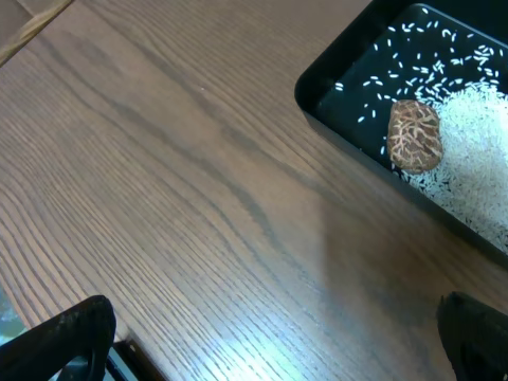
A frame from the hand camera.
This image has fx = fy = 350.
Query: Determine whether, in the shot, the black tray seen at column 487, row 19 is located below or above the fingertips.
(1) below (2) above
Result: (2)
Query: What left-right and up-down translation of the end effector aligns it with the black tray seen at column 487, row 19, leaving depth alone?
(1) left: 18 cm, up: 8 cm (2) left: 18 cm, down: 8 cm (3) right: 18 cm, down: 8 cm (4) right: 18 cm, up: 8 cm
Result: (4)
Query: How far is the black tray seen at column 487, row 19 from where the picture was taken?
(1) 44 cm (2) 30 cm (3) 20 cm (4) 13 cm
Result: (2)
